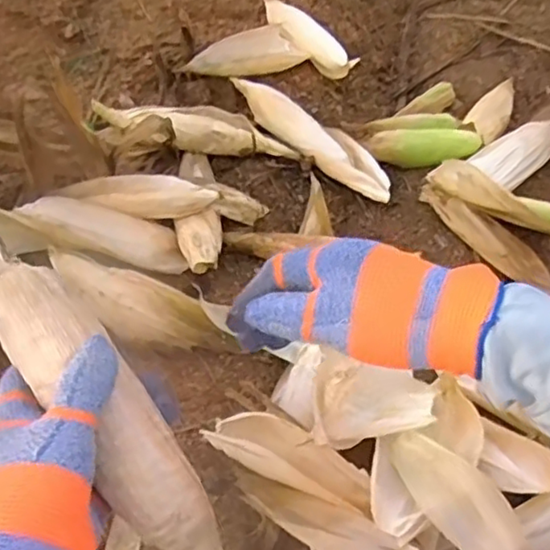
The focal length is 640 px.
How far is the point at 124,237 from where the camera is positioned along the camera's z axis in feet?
2.687

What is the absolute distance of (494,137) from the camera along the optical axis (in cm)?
99.9

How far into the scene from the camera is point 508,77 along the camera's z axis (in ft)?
3.552

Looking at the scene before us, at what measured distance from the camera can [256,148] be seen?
3.061 ft

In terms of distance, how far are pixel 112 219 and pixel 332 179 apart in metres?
0.328

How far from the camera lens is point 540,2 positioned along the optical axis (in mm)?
1211

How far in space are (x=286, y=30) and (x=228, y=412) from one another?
2.108 feet

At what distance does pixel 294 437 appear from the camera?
703 mm

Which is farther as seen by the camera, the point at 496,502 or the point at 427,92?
the point at 427,92

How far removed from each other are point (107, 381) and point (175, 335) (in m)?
0.466

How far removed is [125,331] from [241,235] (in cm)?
19.6

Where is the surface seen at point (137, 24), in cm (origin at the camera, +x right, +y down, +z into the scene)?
(-23.1, -42.3, 109.4)

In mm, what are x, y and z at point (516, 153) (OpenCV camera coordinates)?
(355, -178, 938)

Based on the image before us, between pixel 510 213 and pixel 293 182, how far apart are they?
0.310 m

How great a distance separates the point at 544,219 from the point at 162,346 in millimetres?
551

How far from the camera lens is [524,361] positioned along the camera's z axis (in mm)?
281

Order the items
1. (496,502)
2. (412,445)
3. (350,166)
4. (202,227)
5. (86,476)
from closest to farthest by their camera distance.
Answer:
(86,476) → (496,502) → (412,445) → (202,227) → (350,166)

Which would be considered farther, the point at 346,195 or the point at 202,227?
the point at 346,195

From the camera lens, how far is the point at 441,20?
116.8cm

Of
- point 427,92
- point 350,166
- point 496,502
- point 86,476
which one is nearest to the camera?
point 86,476

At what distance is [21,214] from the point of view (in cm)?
79.2

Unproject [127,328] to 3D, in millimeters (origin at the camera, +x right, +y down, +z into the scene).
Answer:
(-180, 65, 789)

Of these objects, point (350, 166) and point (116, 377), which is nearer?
point (116, 377)
